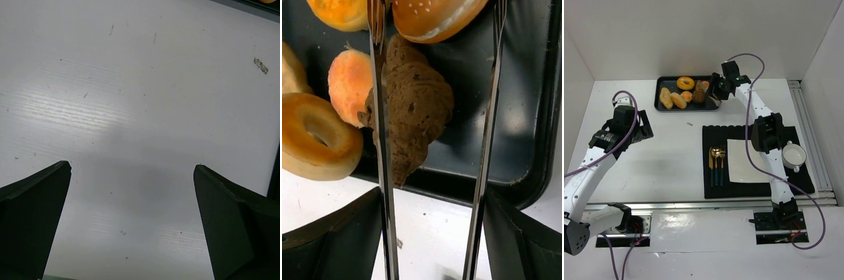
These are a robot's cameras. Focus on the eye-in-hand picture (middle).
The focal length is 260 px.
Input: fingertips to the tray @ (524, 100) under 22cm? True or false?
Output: true
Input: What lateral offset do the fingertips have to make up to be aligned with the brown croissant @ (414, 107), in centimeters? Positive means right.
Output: -1.5
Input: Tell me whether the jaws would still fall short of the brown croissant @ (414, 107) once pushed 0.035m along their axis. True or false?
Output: true
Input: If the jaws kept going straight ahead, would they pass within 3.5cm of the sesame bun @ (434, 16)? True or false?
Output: false
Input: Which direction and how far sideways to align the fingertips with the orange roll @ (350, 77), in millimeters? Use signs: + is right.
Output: -75
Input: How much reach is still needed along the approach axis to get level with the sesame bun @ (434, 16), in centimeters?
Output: 10.1
